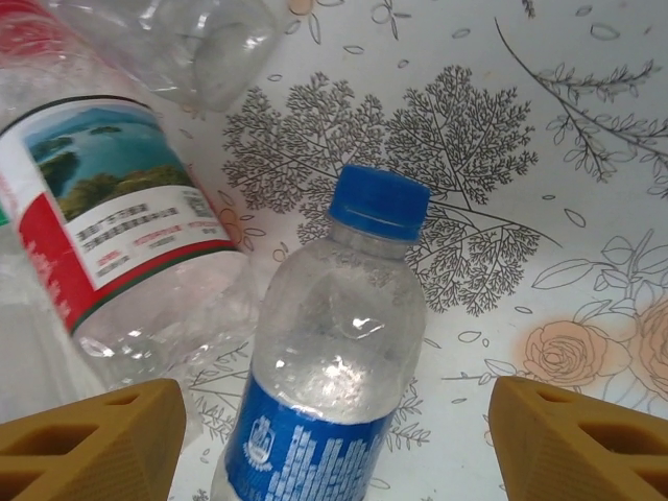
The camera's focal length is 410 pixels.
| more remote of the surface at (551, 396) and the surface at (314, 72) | The surface at (314, 72) |
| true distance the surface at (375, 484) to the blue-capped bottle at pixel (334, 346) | 10.1 centimetres |
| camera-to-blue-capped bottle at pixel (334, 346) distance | 12.0 centimetres |
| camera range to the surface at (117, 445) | 6.7 centimetres |
